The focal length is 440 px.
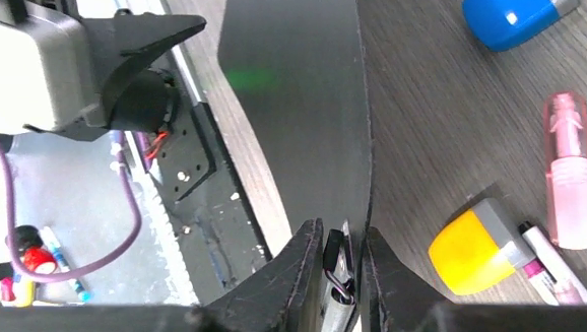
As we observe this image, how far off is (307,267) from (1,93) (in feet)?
0.49

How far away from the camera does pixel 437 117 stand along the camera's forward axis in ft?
0.93

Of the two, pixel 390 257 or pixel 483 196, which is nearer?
pixel 390 257

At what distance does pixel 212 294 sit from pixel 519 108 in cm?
31.5

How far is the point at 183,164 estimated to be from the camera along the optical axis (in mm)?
447

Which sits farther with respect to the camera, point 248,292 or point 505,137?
point 505,137

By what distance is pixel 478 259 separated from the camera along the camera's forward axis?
23.8 cm

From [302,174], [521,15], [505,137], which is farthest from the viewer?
[302,174]

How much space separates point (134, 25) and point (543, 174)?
0.910ft

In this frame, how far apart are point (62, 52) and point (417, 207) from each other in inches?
8.49

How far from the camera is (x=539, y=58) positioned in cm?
24.0

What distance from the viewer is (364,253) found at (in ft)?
0.37

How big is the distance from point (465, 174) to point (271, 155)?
15.7 centimetres

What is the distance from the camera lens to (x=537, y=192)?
9.41 inches

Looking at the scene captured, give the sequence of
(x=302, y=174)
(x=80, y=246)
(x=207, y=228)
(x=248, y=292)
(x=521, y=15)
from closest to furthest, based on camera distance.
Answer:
(x=248, y=292) → (x=521, y=15) → (x=302, y=174) → (x=207, y=228) → (x=80, y=246)

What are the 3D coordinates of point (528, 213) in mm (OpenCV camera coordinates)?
(138, 28, 242)

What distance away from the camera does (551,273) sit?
22.5cm

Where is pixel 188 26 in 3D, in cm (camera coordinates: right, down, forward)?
(-7.2, -9.6, 31.9)

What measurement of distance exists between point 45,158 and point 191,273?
1.178ft

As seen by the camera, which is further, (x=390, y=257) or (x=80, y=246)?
(x=80, y=246)

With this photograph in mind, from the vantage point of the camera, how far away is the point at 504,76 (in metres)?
0.25

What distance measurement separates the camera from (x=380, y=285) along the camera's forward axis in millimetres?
88

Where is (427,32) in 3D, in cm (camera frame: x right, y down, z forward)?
(8.9, -8.9, 28.8)
